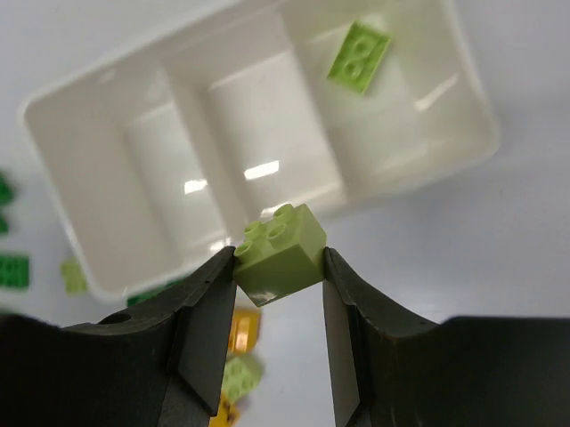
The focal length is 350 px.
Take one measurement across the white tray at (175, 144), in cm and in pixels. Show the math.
Real size ≈ 26.5 cm
Opposite edges: (55, 197), (462, 45)
Apparent size = √((462 − 55)² + (197 − 45)²) = 434 px
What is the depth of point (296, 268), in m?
0.13
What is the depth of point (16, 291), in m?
0.34
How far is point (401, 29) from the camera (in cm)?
25.5
